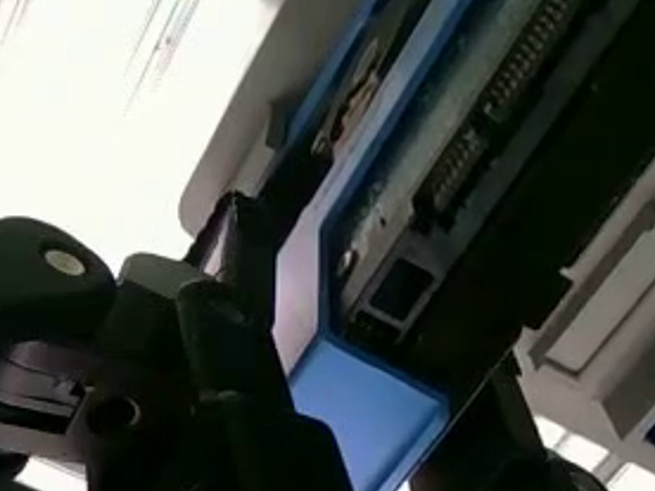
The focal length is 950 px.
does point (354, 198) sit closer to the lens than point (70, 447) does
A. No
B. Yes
A
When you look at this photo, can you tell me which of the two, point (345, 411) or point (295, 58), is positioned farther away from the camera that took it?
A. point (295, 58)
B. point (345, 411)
A
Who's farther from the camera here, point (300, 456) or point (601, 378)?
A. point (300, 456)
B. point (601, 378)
B
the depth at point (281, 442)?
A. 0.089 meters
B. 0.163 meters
A
